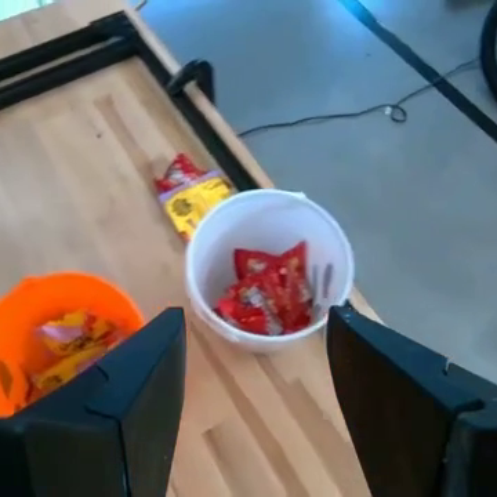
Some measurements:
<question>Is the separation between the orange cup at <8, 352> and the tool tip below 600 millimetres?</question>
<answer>yes</answer>
